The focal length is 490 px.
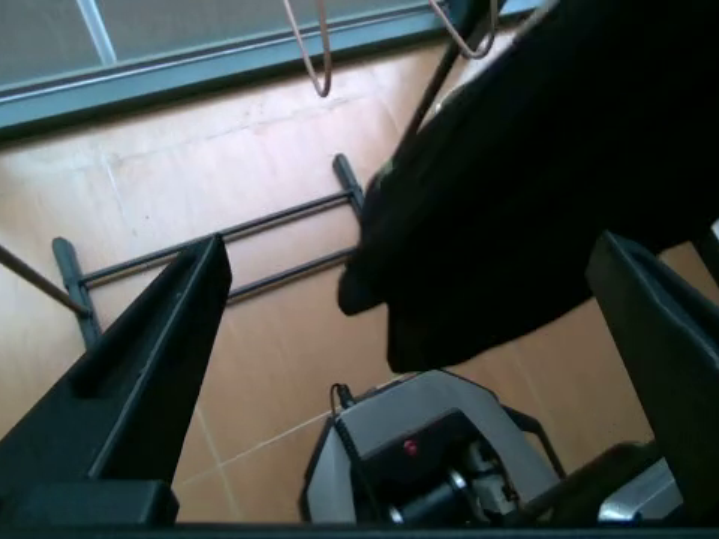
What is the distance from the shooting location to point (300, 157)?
1.399m

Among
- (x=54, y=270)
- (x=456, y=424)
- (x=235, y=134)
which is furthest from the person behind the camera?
(x=235, y=134)

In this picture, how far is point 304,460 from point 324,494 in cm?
25.7

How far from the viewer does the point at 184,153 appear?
1333 millimetres

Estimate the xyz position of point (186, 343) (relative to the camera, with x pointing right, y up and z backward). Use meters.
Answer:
(-0.064, -0.027, -0.184)

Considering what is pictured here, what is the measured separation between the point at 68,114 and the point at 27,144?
13.2cm

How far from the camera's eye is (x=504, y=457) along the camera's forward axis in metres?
1.013

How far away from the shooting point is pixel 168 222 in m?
1.273

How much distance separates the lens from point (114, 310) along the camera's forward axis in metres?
1.188

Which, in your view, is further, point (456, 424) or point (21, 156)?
point (21, 156)

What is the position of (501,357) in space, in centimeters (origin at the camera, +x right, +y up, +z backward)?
(39.5, -24.5, -136.3)

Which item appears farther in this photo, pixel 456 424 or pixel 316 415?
pixel 316 415

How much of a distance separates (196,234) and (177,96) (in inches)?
15.63

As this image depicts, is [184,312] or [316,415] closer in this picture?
[184,312]

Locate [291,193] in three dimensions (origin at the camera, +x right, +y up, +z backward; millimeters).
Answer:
(-190, 210, -1364)

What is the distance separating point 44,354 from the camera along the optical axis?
1130 mm

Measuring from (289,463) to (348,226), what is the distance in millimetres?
630

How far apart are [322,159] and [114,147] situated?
1.796 ft

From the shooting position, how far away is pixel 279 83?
145.3 cm

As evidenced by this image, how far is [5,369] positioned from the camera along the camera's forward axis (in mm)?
1104

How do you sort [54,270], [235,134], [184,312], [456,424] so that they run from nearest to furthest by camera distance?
[184,312]
[456,424]
[54,270]
[235,134]

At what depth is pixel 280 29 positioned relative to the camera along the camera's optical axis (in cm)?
140.5

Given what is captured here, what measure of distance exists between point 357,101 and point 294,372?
0.827m
